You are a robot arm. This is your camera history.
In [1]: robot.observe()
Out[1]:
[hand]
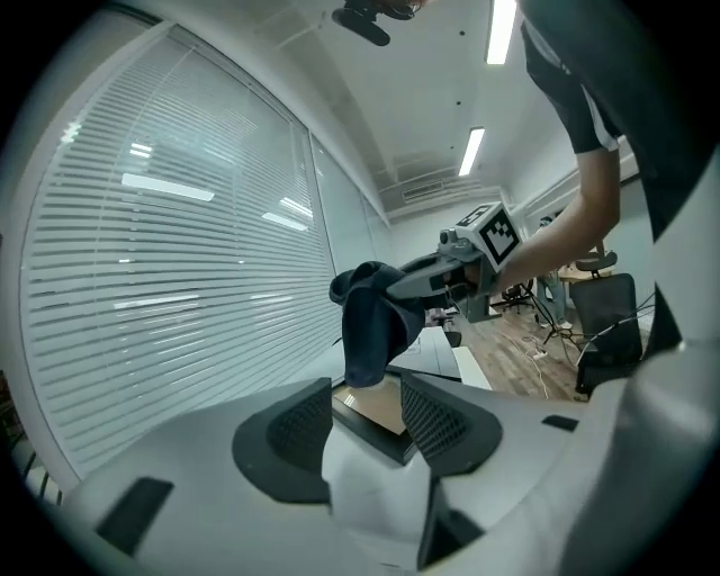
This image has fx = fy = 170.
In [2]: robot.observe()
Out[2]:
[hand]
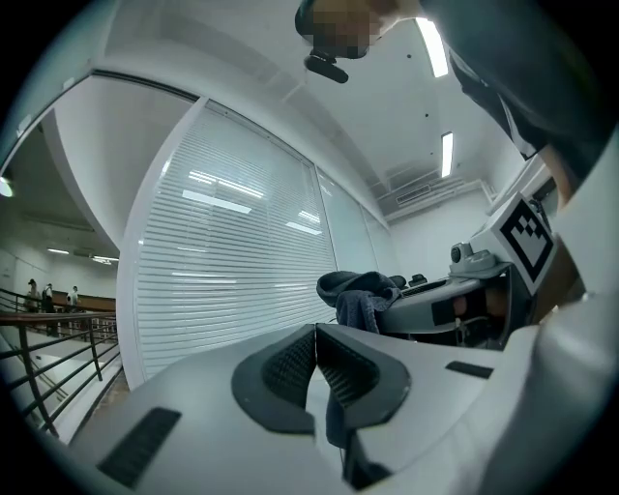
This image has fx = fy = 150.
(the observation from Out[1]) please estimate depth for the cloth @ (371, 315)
It's about 7.7 in away.
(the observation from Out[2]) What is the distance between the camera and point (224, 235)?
It's 20.6 in away.
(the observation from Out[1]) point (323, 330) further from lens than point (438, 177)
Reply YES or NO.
NO.
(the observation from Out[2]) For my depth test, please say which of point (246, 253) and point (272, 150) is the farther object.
Point (272, 150) is further.
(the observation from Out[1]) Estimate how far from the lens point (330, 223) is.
Its depth is about 37.0 in.
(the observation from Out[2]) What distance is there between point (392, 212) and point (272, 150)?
Somewhere around 116.3 in.
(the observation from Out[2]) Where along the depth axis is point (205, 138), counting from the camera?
Somewhere near 20.1 in.
